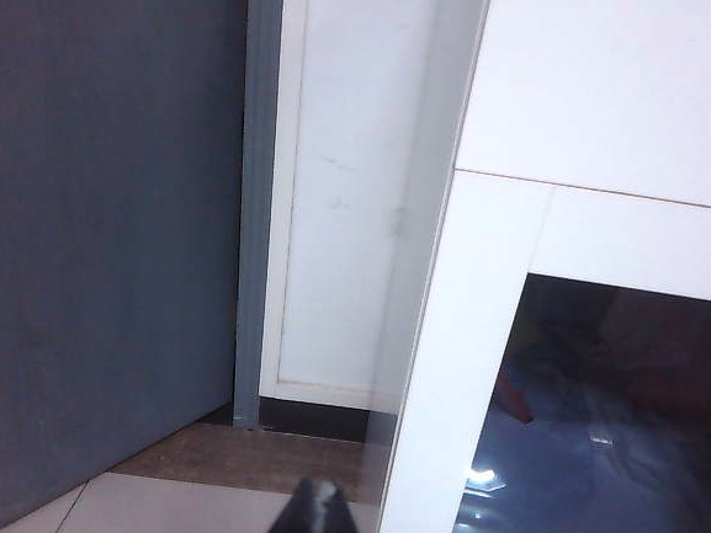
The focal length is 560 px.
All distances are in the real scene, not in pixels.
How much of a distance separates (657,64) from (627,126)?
0.132 feet

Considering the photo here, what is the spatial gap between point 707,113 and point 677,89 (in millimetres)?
29

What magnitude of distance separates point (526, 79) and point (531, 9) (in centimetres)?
4.1

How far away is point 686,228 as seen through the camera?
1.318ft

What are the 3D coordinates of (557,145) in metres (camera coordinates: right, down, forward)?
(0.138, -0.082, 0.380)

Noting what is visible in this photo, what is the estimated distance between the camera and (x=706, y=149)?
377 millimetres

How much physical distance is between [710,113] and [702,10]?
0.216ft

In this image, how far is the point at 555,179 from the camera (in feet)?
1.281

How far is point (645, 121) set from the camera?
0.371 m

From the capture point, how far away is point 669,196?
1.287 feet

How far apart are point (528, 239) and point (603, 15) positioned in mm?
153

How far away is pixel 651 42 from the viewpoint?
349mm

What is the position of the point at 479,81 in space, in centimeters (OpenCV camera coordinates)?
(8.1, -12.0, 36.3)

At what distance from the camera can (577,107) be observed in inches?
14.52

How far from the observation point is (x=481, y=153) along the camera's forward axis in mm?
384

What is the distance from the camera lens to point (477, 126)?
37.6 cm

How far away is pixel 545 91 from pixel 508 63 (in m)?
0.031

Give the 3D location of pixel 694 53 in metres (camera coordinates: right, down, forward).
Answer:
(0.214, -0.135, 0.351)
